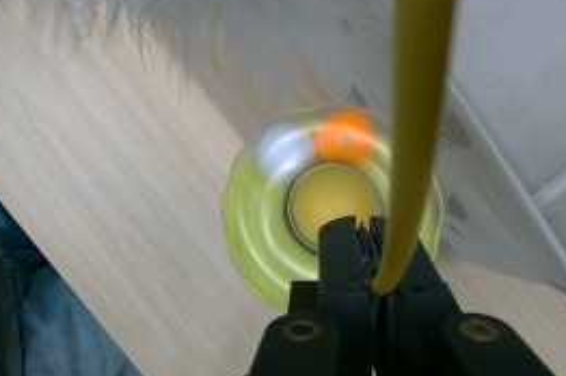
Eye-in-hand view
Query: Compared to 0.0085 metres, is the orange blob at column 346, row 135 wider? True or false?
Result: True.
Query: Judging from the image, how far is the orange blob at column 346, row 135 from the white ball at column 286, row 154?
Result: My estimate is 0.022 metres.
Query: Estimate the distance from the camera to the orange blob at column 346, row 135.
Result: Roughly 0.162 metres.
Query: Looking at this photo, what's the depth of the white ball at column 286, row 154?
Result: It's about 0.162 metres away.
